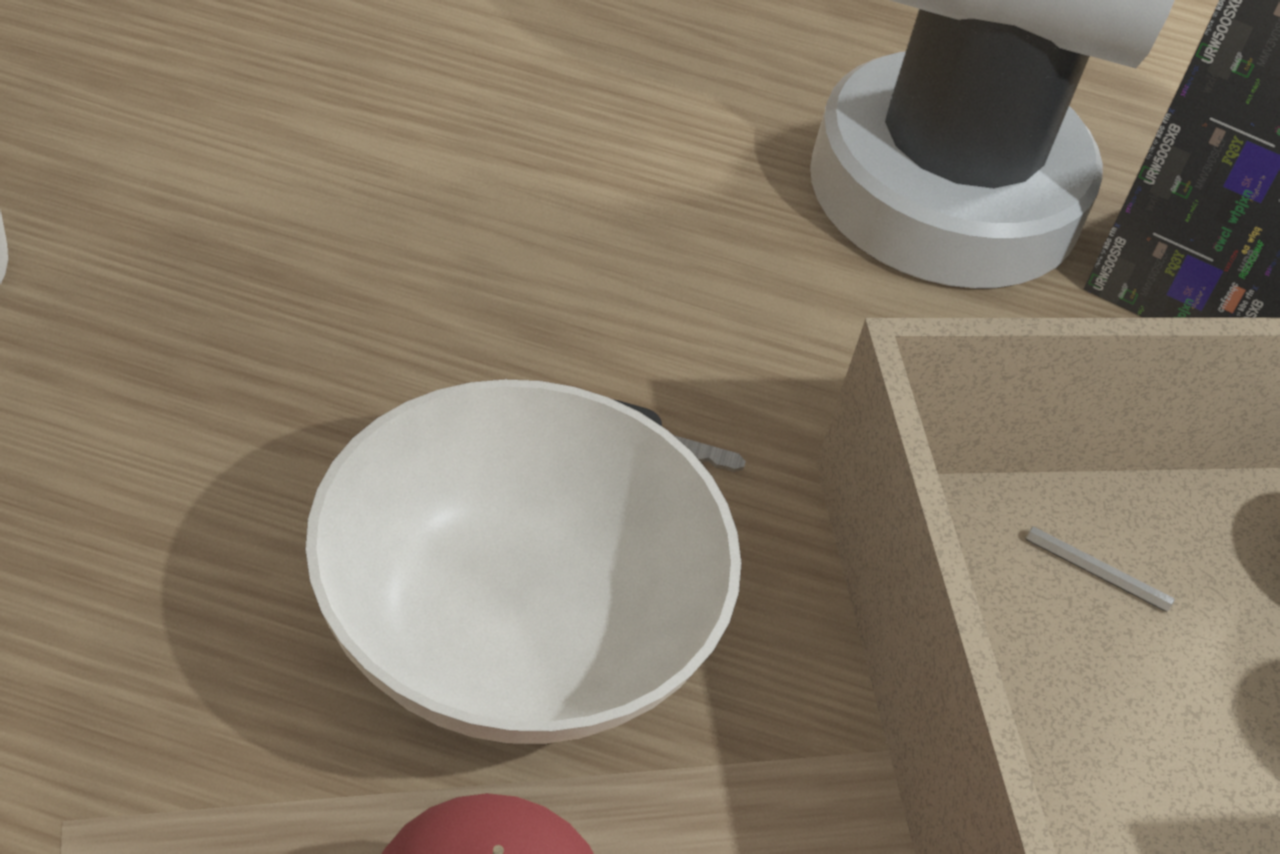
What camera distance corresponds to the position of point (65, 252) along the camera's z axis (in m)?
0.626

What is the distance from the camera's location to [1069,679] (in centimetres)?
56.0

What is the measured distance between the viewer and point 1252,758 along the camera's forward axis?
0.549 m

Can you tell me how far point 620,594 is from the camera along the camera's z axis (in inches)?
21.86

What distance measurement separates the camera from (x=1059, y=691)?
556 millimetres

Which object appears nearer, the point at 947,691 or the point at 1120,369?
the point at 947,691

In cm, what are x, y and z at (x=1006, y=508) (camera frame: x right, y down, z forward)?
(13.0, 2.9, 60.4)

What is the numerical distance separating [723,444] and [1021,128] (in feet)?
0.559

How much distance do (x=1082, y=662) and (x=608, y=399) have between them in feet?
0.589

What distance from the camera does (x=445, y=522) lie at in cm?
56.0

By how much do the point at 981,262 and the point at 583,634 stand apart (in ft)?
0.769

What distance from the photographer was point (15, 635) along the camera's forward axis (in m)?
0.520

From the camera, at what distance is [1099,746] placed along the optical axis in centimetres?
54.4

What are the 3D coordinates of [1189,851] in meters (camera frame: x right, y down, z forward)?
(0.169, 0.130, 0.524)

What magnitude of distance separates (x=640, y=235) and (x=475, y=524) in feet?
0.540

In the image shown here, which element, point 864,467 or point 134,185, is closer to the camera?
point 864,467

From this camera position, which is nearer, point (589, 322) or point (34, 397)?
point (34, 397)

